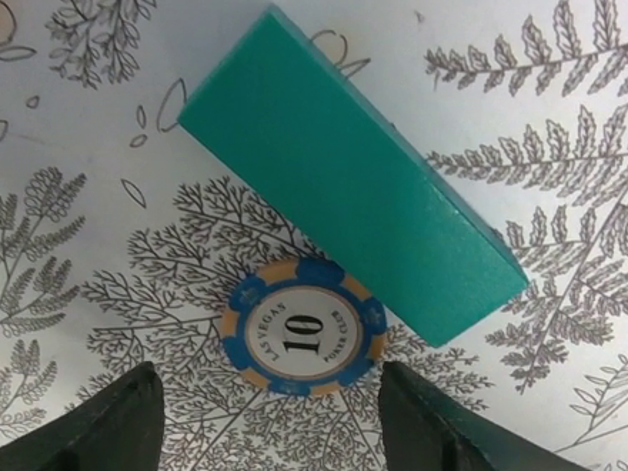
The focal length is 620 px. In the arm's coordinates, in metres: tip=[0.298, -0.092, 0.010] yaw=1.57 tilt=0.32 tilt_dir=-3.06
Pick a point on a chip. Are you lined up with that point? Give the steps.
Chip: pixel (304, 318)
Spot straight below the gripper: (271, 362)
Gap right in the image ≈ 0.008 m
Gap up in the image ≈ 0.013 m
Image right, in the arm's axes = (cos(yaw), sin(yaw)) = (cos(1.57), sin(1.57)) = (0.001, 1.000)
Image up, in the arm's axes = (-sin(yaw), cos(yaw)) = (-1.000, 0.001)
Move = gap right × image right + gap up × image up = 0.008 × (0.001, 1.000) + 0.013 × (-1.000, 0.001) = (-0.013, 0.008) m
New position = tip + move = (0.298, -0.092) + (-0.013, 0.008) = (0.285, -0.084) m
Length of the move = √((-0.013)² + 0.008²) = 0.015 m
Lined up (within 0.02 m)? 0.015 < 0.02, so yes
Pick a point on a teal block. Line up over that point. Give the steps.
Teal block: pixel (279, 116)
Spot straight below the gripper: (271, 362)
Gap right in the image ≈ 0.002 m
Gap up in the image ≈ 0.064 m
Image right, in the arm's axes = (cos(yaw), sin(yaw)) = (cos(1.57), sin(1.57)) = (0.001, 1.000)
Image up, in the arm's axes = (-sin(yaw), cos(yaw)) = (-1.000, 0.001)
Move = gap right × image right + gap up × image up = 0.002 × (0.001, 1.000) + 0.064 × (-1.000, 0.001) = (-0.064, 0.002) m
New position = tip + move = (0.298, -0.092) + (-0.064, 0.002) = (0.234, -0.090) m
Length of the move = √((-0.064)² + 0.002²) = 0.064 m
Already lined up (within 0.02 m)? 0.064 ≥ 0.02, so no
